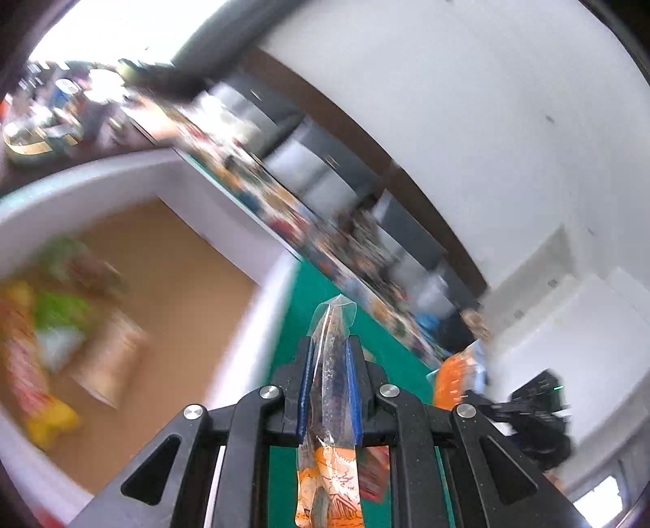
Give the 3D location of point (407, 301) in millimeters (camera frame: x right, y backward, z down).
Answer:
(495, -1492, 139)

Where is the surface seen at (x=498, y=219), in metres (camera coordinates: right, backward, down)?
(1.347, -1.600, -0.470)

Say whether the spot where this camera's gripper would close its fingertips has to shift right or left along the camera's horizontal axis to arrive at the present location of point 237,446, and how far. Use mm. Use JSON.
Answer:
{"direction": "left", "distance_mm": 22}

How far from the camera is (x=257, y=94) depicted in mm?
1122

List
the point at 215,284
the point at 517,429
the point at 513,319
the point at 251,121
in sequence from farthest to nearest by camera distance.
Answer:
the point at 513,319 → the point at 251,121 → the point at 215,284 → the point at 517,429

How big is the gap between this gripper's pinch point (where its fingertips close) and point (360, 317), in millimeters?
620

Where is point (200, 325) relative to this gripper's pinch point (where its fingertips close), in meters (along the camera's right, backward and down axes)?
(-0.176, -0.179, 0.029)

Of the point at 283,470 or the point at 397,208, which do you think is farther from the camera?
the point at 397,208

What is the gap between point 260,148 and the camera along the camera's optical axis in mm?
1242

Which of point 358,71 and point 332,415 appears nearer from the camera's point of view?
point 332,415

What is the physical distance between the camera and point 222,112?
1063 mm

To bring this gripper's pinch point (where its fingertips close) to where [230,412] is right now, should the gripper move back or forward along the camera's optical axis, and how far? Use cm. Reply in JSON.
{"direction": "back", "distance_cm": 6.4}

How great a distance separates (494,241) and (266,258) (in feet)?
6.293

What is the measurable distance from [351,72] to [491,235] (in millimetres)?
1584

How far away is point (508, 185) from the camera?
1477 mm

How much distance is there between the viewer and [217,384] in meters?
0.269

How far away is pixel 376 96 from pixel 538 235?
70.77 inches

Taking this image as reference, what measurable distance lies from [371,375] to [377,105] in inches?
67.54

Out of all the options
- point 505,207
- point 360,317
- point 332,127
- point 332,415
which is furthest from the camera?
point 505,207

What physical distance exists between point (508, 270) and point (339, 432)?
2320 mm

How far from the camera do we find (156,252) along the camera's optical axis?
1.046ft

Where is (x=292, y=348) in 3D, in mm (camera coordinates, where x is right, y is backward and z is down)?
(-62, -432, 123)

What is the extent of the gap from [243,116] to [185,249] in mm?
1151

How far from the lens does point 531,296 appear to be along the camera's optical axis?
2.011m

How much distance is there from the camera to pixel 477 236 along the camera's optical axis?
65.41 inches

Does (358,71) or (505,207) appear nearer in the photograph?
(358,71)

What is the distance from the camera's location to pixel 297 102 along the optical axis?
1257mm
